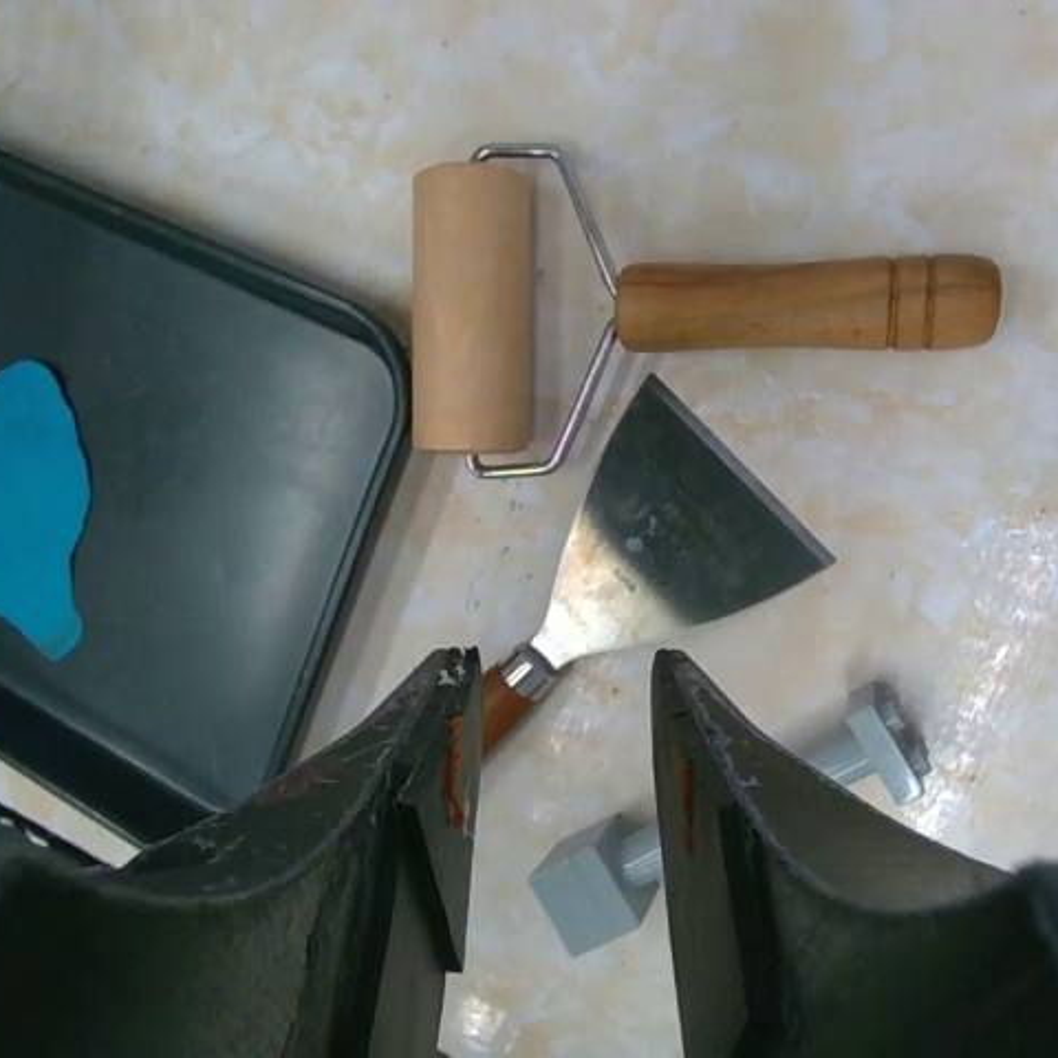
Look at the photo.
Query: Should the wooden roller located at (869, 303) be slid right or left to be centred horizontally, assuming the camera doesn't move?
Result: left
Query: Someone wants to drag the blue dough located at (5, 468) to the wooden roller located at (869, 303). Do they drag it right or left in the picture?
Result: right
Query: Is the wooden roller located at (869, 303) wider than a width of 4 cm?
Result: no
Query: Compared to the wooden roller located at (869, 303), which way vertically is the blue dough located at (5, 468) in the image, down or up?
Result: down
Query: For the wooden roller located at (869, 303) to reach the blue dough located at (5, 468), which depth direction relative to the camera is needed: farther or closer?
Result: farther
